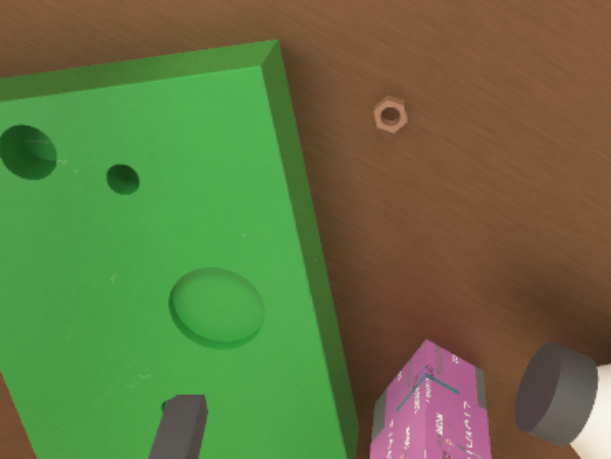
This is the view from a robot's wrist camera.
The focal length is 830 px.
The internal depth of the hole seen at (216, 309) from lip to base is 4 millimetres.
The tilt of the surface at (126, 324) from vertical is 90 degrees.
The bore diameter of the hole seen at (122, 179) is 10 millimetres.
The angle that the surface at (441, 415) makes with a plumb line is 0 degrees.
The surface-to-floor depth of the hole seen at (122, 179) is 12 millimetres.
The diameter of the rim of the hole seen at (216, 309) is 31 millimetres.
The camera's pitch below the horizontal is 61 degrees.
